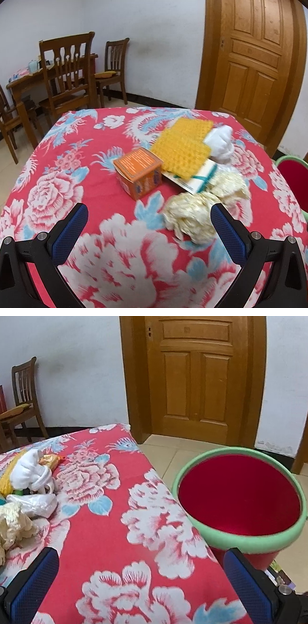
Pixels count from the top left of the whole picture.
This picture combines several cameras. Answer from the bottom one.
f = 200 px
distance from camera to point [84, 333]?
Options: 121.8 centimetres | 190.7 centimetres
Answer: 121.8 centimetres
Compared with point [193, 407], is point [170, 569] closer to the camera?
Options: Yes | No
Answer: Yes
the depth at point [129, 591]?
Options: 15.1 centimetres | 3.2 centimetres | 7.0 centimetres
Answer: 15.1 centimetres
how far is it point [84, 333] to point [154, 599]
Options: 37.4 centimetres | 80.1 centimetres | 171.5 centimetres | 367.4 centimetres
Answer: 171.5 centimetres
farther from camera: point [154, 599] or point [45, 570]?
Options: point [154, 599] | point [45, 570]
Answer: point [154, 599]
